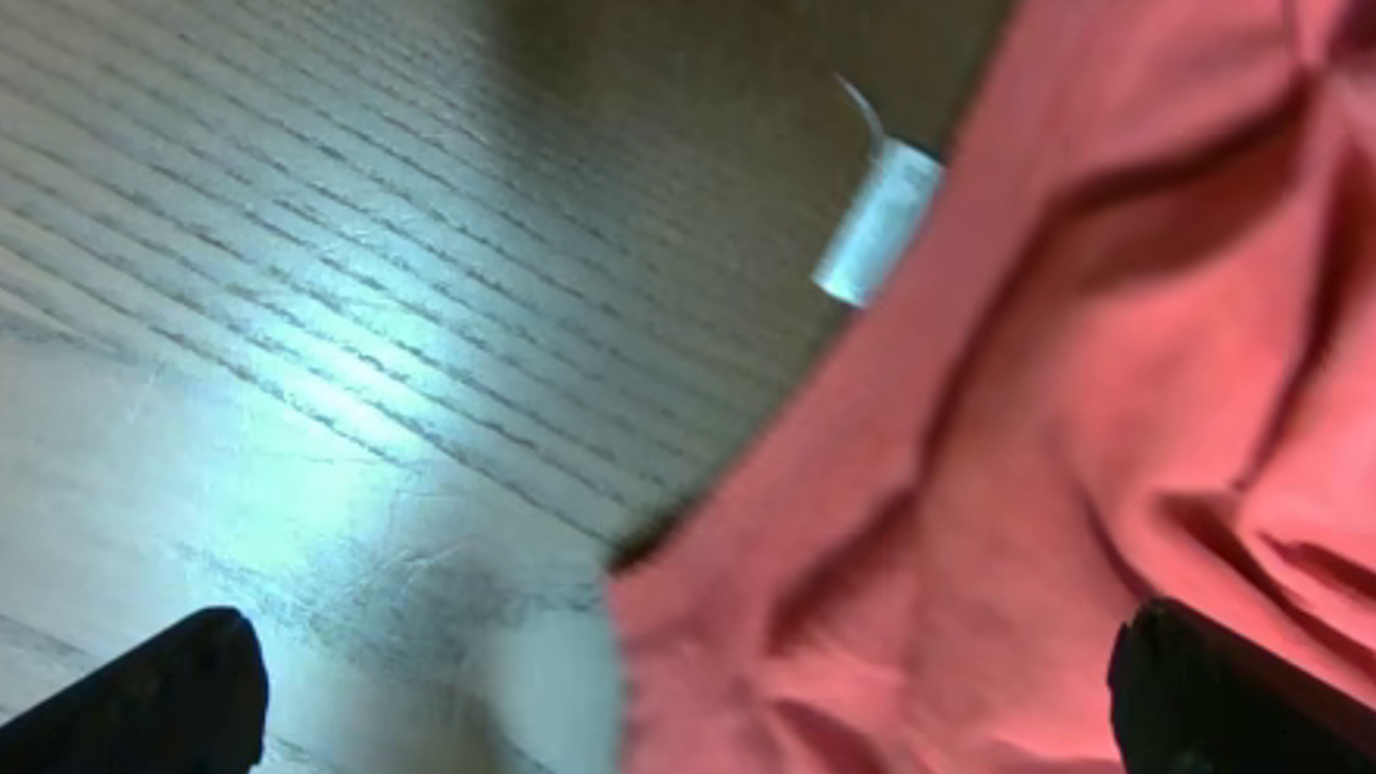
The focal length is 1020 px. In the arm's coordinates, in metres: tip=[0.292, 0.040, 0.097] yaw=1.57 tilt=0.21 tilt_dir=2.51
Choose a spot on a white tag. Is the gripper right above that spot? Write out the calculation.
White tag: at (903, 182)
Spot straight below the gripper: (617, 317)
Gap right in the picture ≈ 0.055 m
Gap up in the picture ≈ 0.026 m
Picture right, in the arm's axes = (cos(yaw), sin(yaw)) = (cos(1.57), sin(1.57)) = (0.001, 1.000)
Picture up, in the arm's axes = (-sin(yaw), cos(yaw)) = (-1.000, 0.001)
Move = gap right × picture right + gap up × picture up = 0.055 × (0.001, 1.000) + 0.026 × (-1.000, 0.001) = (-0.026, 0.055) m
Target = tip + move = (0.292, 0.040) + (-0.026, 0.055) = (0.266, 0.095) m
Distance to move = √((-0.026)² + 0.055²) = 0.061 m
Lined up (within 0.02 m)? 0.061 ≥ 0.02, so no
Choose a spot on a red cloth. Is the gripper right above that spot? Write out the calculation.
Red cloth: at (1215, 385)
Spot straight below the gripper: (617, 317)
Gap right in the picture ≈ 0.110 m
Gap up in the picture ≈ -0.008 m
Picture right, in the arm's axes = (cos(yaw), sin(yaw)) = (cos(1.57), sin(1.57)) = (0.001, 1.000)
Picture up, in the arm's axes = (-sin(yaw), cos(yaw)) = (-1.000, 0.001)
Move = gap right × picture right + gap up × picture up = 0.110 × (0.001, 1.000) + (-0.008) × (-1.000, 0.001) = (0.008, 0.110) m
Target = tip + move = (0.292, 0.040) + (0.008, 0.110) = (0.300, 0.150) m
Distance to move = √(0.008² + 0.110²) = 0.110 m
Lined up (within 0.02 m)? 0.110 ≥ 0.02, so no
